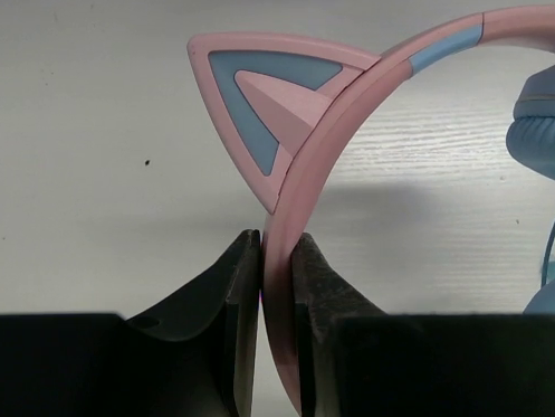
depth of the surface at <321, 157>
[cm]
The camera is 12.5 cm from the surface at <321, 157>.
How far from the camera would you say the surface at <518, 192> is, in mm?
It's about 325 mm away.
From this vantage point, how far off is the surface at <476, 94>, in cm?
It's roughly 33.1 cm from the lens.
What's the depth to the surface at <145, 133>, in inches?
The camera is 13.5 in from the surface at <145, 133>.
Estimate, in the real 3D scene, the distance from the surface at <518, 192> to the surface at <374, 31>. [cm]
Best guess: 16.8 cm.
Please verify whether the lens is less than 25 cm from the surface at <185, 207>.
no
